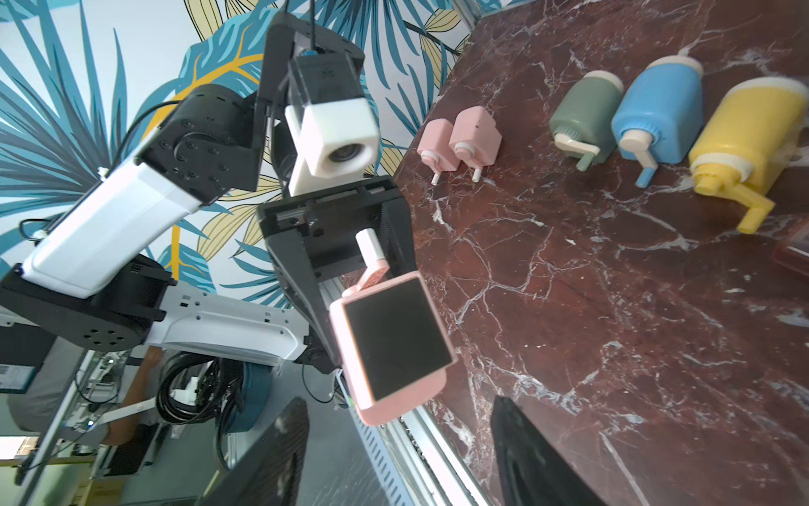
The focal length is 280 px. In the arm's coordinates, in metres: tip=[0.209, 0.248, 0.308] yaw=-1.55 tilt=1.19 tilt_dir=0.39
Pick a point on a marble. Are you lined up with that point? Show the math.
Marble: at (625, 315)
Spot straight below the gripper: (604, 439)
Error right in the image ≈ 0.055 m
Error up in the image ≈ 0.104 m
Image right, in the arm's axes = (cos(yaw), sin(yaw)) = (cos(-1.55), sin(-1.55)) = (0.021, -1.000)
Image up, in the arm's axes = (-sin(yaw), cos(yaw)) = (1.000, 0.021)
Move = error right * image right + error up * image up = 0.055 * (0.021, -1.000) + 0.104 * (1.000, 0.021) = (0.105, -0.053) m
New position = tip + move = (0.209, 0.248) + (0.105, -0.053) = (0.314, 0.195) m
Length of the move = sqrt(0.105^2 + (-0.053)^2) = 0.118 m
Lined up (within 0.02 m)? 0.118 >= 0.02, so no
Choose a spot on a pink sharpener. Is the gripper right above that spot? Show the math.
Pink sharpener: at (476, 138)
Spot straight below the gripper: (604, 439)
Error right in the image ≈ -0.033 m
Error up in the image ≈ 0.385 m
Image right, in the arm's axes = (cos(yaw), sin(yaw)) = (cos(-1.55), sin(-1.55)) = (0.021, -1.000)
Image up, in the arm's axes = (-sin(yaw), cos(yaw)) = (1.000, 0.021)
Move = error right * image right + error up * image up = -0.033 * (0.021, -1.000) + 0.385 * (1.000, 0.021) = (0.384, 0.041) m
New position = tip + move = (0.209, 0.248) + (0.384, 0.041) = (0.593, 0.289) m
Length of the move = sqrt(0.384^2 + 0.041^2) = 0.386 m
Lined up (within 0.02 m)? 0.386 >= 0.02, so no
